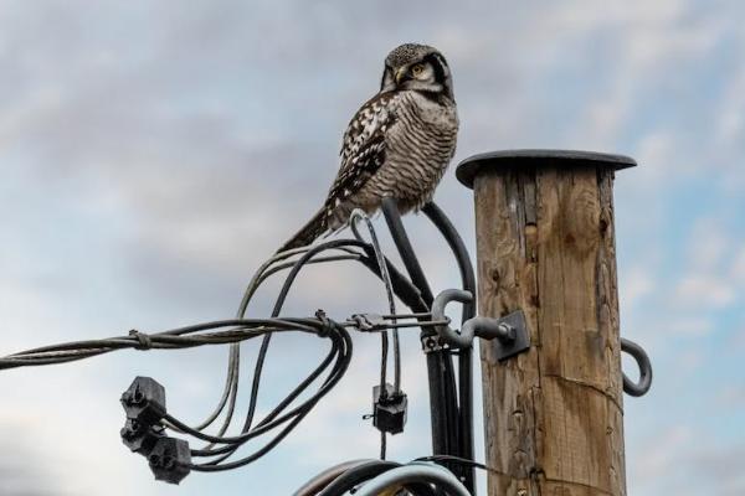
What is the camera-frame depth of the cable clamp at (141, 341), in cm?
825.8
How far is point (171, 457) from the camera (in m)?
8.758
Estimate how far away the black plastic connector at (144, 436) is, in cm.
867.2
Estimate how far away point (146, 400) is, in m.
8.555
